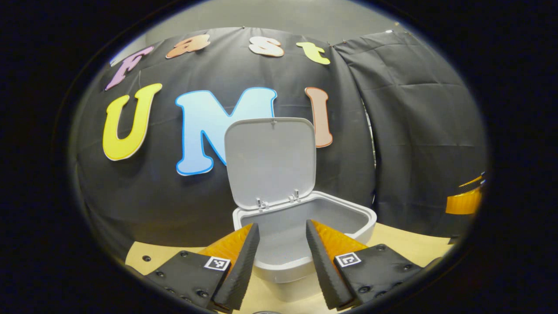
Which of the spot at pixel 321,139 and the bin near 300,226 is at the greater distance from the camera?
The spot at pixel 321,139.
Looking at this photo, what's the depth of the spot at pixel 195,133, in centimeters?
40.0cm.
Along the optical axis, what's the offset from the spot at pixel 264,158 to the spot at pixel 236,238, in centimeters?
-18.7cm.
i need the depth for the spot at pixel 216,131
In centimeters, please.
42.8cm.
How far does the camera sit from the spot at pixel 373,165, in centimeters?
62.2cm.
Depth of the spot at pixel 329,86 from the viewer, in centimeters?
67.2cm.
